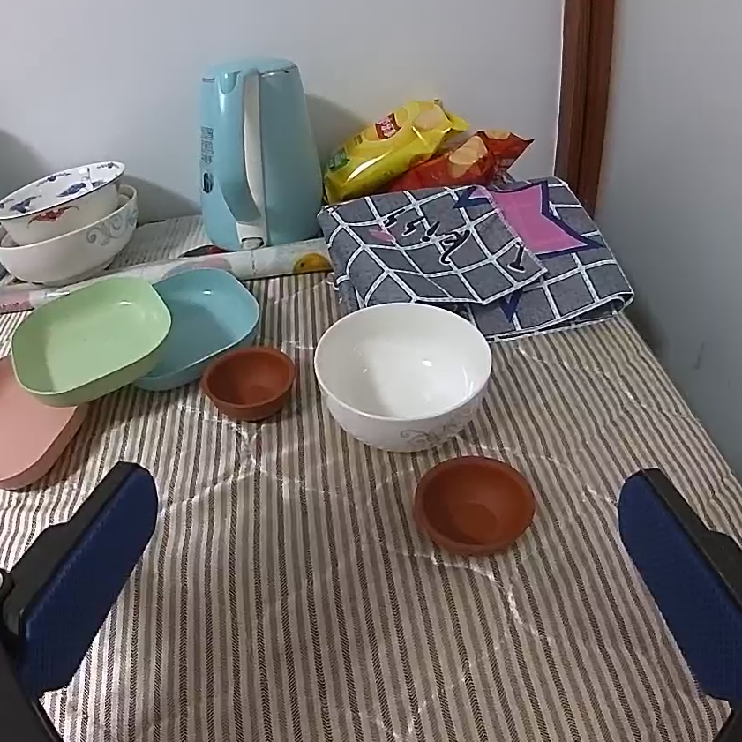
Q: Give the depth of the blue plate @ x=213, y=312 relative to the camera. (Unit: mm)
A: The depth is 503 mm.
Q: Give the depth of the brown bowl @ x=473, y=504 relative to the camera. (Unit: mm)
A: The depth is 333 mm.
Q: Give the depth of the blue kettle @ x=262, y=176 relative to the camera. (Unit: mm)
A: The depth is 539 mm.
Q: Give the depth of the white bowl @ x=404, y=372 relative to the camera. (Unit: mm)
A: The depth is 412 mm.
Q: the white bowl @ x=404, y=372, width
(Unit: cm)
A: Looks like 11.8 cm.
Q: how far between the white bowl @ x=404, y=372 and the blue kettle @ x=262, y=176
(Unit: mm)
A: The distance is about 267 mm.
